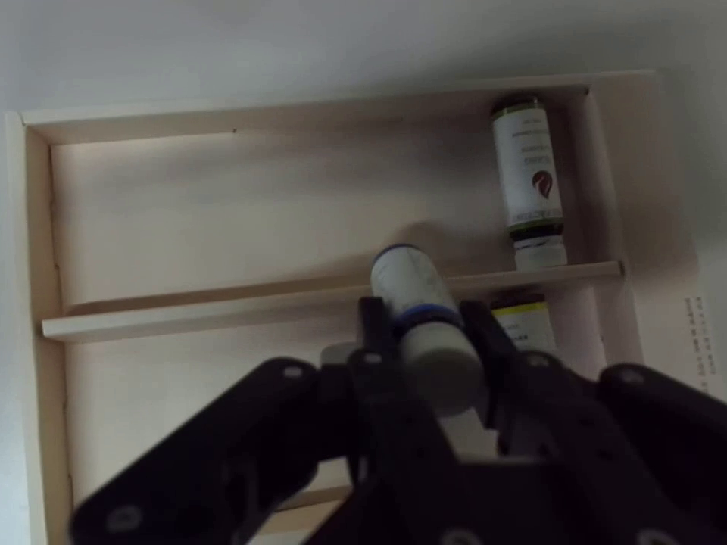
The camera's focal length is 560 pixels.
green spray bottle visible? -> No.
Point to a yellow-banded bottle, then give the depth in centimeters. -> column 528, row 326, 23.7 cm
